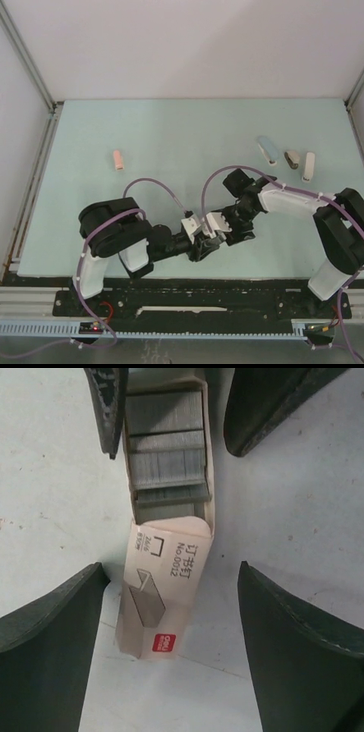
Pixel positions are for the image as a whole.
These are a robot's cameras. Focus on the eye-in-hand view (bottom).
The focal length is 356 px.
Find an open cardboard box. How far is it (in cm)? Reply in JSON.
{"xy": [158, 584], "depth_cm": 13.0}
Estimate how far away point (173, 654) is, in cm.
14.1
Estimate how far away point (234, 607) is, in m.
0.16
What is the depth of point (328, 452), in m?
0.14
